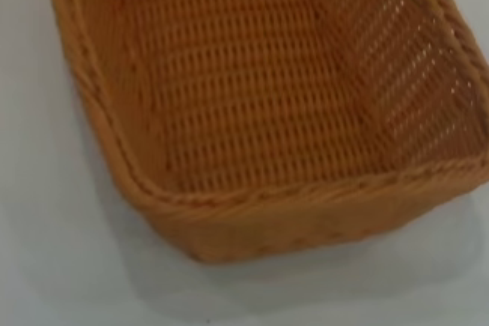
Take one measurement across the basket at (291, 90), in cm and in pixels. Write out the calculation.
Real span ≈ 20.0 cm
Edges: (81, 97), (468, 29)
Apparent span = sqrt((468 - 81)^2 + (97 - 29)^2) = 393 px
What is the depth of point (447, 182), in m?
0.424
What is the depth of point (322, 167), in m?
0.532
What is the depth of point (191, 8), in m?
0.590
